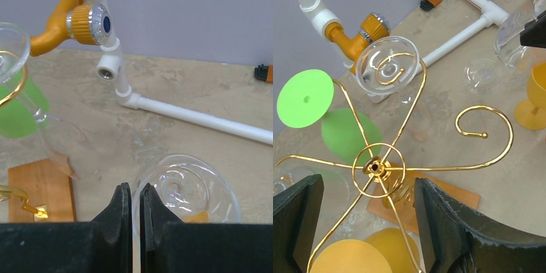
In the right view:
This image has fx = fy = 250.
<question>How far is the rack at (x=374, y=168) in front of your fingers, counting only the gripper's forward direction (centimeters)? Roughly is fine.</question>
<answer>6 centimeters</answer>
